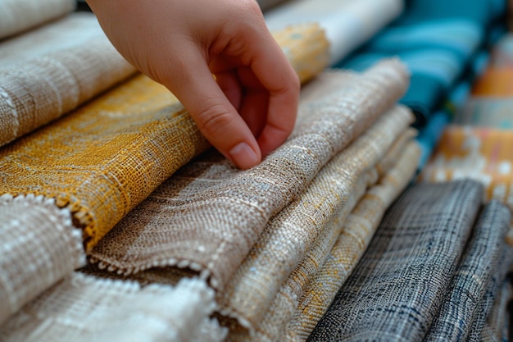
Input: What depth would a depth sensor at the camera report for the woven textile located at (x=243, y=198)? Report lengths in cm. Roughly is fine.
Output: 37 cm
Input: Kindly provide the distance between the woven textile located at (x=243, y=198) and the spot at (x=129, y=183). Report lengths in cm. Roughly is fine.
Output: 6 cm
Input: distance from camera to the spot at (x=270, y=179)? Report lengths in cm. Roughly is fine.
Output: 38 cm
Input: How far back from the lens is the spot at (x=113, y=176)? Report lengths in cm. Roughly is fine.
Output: 37 cm
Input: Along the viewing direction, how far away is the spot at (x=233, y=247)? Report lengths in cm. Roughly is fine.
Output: 34 cm
